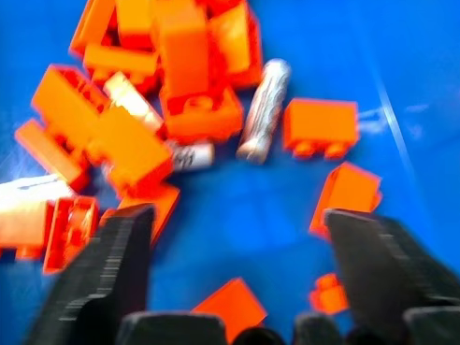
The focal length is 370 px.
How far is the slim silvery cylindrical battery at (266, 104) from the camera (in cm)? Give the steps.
Real size ≈ 4.8 cm
Endpoints: (249, 160), (281, 60)
Apparent size = √((281 − 249)² + (160 − 60)²) = 105 px
Distance = focal length × real size ÷ apparent size = 370 × 4.8 ÷ 105 = 16.9 cm
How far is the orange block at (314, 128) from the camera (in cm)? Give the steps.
Real size ≈ 3.3 cm
Endpoints: (285, 126), (358, 131)
Apparent size = √((358 − 285)² + (131 − 126)²) = 73 px
Distance = focal length × real size ÷ apparent size = 370 × 3.3 ÷ 73 = 16.7 cm
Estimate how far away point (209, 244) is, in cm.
15.5
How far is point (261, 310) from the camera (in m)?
0.140
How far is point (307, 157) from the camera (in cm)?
17.1
